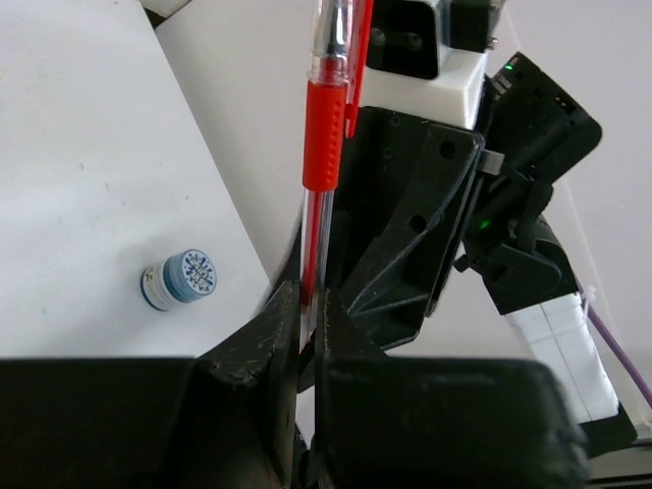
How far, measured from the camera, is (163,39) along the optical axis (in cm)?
78.8

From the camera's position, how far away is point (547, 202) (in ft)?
0.82

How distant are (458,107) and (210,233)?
0.56 metres

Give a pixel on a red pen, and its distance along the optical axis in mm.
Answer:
(324, 133), 105 mm

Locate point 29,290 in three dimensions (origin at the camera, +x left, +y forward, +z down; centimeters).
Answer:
(28.9, 38.4, 4.2)

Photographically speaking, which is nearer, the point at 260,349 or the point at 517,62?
the point at 260,349

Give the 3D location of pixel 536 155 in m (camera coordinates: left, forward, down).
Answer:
(-0.124, 0.235, -0.055)

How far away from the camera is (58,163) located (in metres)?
0.46

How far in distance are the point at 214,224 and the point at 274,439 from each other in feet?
2.15

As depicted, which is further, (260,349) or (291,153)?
(291,153)

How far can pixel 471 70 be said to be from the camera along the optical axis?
0.18 m

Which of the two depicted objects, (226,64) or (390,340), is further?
(226,64)

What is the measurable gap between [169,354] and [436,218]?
1.480 feet

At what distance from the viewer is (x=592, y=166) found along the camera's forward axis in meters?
0.61

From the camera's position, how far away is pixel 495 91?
0.741 ft

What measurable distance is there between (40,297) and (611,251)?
0.78 metres

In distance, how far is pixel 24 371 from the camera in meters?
0.03

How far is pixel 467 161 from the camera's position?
0.522ft

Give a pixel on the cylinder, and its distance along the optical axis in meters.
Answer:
(180,280), 0.484 meters
